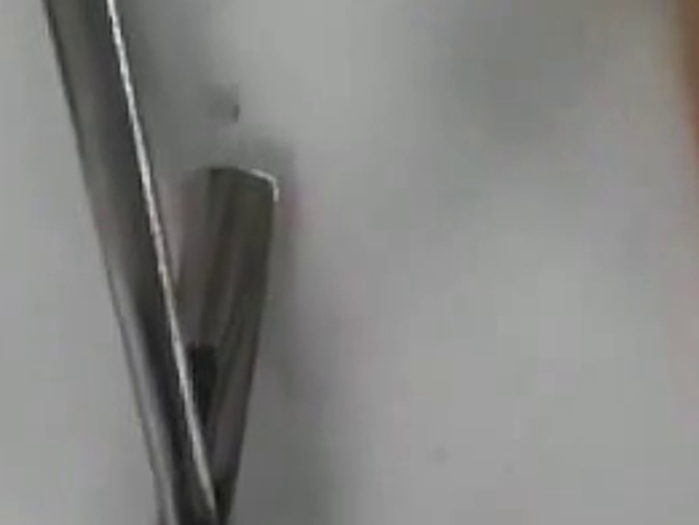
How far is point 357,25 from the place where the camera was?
6.01 inches

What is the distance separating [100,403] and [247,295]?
0.02 metres

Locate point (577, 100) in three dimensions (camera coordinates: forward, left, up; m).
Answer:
(0.156, -0.026, 0.019)

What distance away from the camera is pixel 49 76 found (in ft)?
0.48

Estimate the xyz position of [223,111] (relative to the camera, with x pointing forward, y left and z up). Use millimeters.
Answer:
(150, 14, 17)

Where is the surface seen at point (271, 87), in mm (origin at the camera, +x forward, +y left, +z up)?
(151, 9, 20)

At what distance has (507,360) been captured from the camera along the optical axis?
15.5 cm

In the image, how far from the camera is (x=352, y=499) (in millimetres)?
152

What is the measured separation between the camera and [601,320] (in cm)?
15.7

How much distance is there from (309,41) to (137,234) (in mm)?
30

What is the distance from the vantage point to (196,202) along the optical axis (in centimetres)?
14.9

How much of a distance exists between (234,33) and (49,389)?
0.05 m

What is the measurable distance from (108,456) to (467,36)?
64 mm

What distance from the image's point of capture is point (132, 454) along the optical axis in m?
0.15

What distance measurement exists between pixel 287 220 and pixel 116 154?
21 mm

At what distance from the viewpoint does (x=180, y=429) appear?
14.7cm

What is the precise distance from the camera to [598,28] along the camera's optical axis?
157 mm

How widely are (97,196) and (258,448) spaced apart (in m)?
0.03
